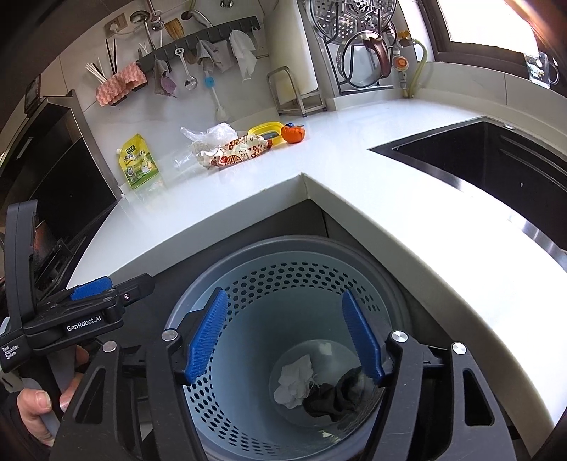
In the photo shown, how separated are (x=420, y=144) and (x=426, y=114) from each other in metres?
0.204

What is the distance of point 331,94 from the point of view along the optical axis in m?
0.513

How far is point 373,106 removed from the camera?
1.559 feet

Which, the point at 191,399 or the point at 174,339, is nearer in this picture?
the point at 174,339

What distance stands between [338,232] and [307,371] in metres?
0.270

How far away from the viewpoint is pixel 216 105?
2.074 feet

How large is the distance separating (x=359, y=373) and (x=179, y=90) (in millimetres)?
927

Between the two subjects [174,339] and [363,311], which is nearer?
[174,339]

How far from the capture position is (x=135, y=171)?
619 mm

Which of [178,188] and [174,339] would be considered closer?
[174,339]

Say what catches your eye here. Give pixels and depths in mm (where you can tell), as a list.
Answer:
- crumpled white tissue (296, 385): 340 mm
- dark sink (496, 160)
- dark rag (337, 397): 283 mm

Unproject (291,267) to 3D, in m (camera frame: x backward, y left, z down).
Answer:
(-0.296, -0.010, 0.035)

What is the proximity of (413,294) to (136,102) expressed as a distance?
890 mm

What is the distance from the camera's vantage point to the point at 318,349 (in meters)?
0.397

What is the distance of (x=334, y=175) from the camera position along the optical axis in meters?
0.223

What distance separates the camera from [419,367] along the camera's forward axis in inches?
2.16

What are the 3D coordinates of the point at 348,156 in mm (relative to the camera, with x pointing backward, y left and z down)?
(-253, -80, -108)

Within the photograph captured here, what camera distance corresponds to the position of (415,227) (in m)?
0.134
